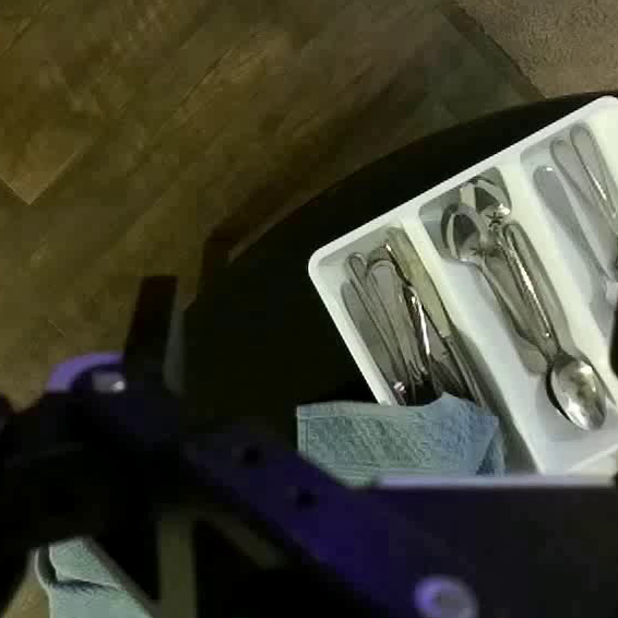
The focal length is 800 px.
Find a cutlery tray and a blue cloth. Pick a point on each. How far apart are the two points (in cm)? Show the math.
Cutlery tray: at (551, 447), depth ≈ 62.5 cm
Blue cloth: at (367, 441), depth ≈ 62.7 cm
Difference in the image plane ≈ 14.3 cm
Depth difference = 62.7 - 62.5 = 0.2 cm
Distance = √(difference in the image plane² + depth difference²) = √(14.3² + 0.2²) = 14.3 cm
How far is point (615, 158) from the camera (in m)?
0.60
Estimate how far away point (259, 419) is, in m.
0.68
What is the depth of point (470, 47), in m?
1.35
